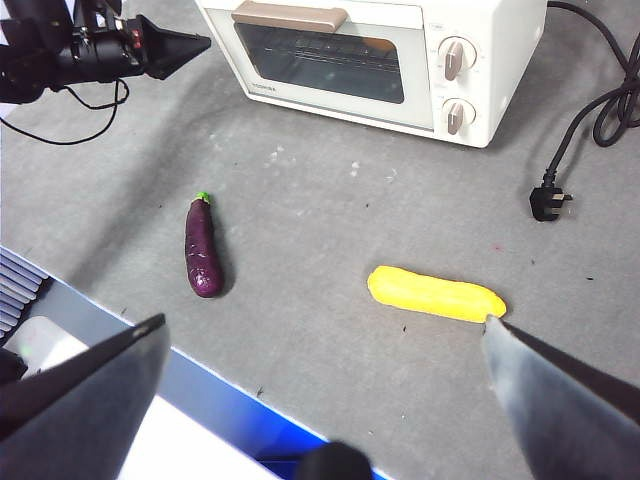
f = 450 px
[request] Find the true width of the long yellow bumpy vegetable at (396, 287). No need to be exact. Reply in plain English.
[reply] Close to 3 centimetres.
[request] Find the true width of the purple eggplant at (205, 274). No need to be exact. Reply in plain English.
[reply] Close to 3 centimetres.
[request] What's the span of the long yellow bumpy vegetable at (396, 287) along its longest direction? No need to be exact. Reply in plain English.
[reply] Roughly 13 centimetres.
